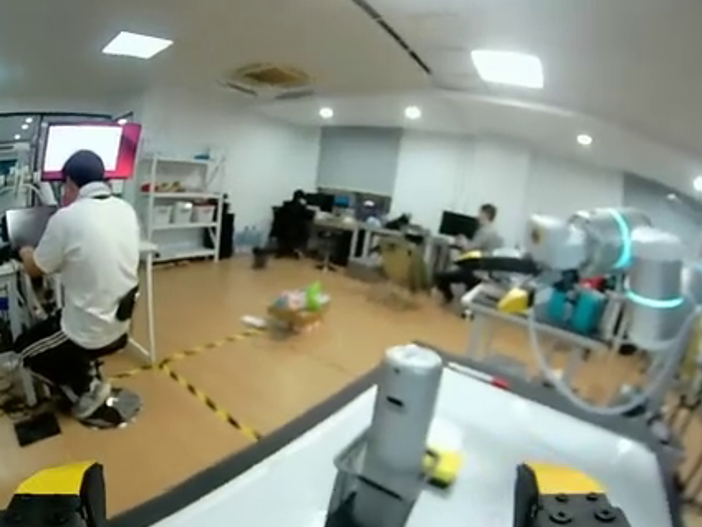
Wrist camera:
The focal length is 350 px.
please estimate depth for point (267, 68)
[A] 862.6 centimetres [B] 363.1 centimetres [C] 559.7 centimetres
B

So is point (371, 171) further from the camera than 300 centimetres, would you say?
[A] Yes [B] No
A

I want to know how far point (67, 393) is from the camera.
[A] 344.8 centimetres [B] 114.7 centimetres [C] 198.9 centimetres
B

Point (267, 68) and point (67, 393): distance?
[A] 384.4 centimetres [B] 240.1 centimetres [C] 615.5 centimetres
A

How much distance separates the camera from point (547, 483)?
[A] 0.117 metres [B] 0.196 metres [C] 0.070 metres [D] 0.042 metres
C

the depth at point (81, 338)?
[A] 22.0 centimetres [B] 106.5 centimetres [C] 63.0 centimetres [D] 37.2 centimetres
B

